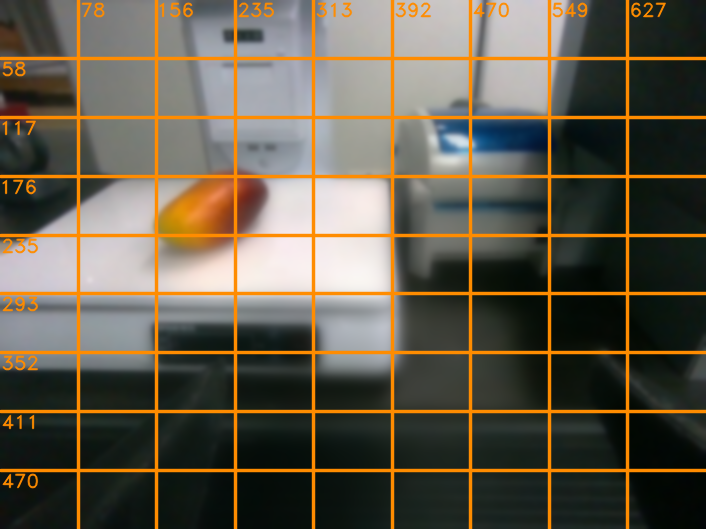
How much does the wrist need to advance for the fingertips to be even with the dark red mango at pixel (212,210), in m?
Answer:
0.274 m along the approach axis.
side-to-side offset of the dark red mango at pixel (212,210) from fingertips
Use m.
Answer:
My estimate is 0.141 m left.
